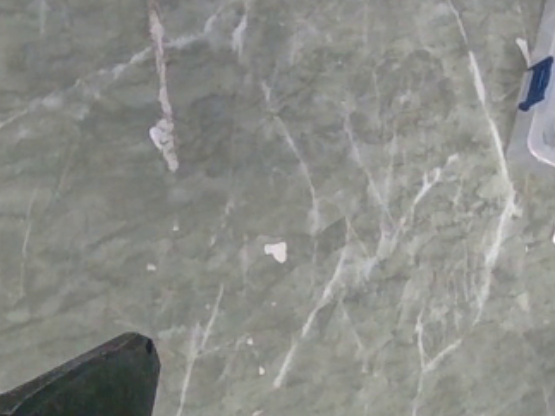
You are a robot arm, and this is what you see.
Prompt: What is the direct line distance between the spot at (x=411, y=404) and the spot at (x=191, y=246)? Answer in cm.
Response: Around 14.4 centimetres.

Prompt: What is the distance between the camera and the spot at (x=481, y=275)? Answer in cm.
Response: Around 41.8 centimetres.

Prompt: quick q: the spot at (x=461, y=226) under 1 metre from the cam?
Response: Yes.

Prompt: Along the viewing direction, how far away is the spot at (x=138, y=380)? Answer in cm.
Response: Around 14.5 centimetres.

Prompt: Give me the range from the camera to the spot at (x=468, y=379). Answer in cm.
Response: Around 40.4 centimetres.

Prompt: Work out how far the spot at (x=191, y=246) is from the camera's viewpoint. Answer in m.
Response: Around 0.381 metres.

